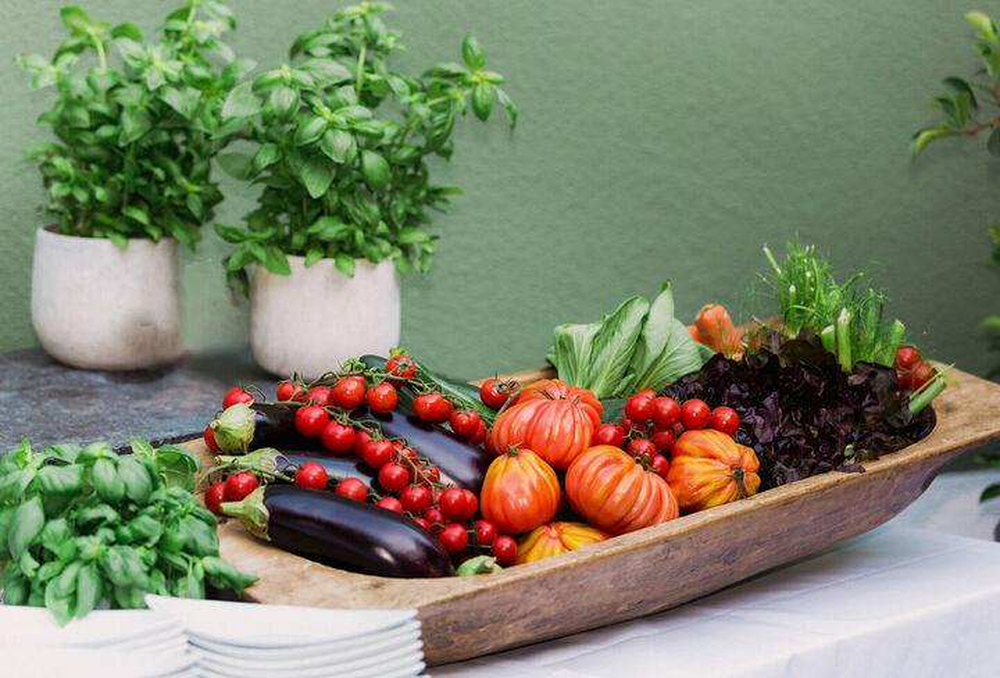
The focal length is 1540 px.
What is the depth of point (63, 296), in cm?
173.2
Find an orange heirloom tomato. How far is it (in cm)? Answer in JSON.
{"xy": [617, 492], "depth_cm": 128.4}
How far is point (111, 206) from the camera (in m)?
1.715
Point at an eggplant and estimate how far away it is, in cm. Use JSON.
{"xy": [342, 532], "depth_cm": 120.4}
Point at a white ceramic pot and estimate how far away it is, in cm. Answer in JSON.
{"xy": [106, 300], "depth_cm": 173.6}
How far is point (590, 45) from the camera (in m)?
2.347
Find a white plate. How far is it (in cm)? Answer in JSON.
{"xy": [274, 621], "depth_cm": 108.9}
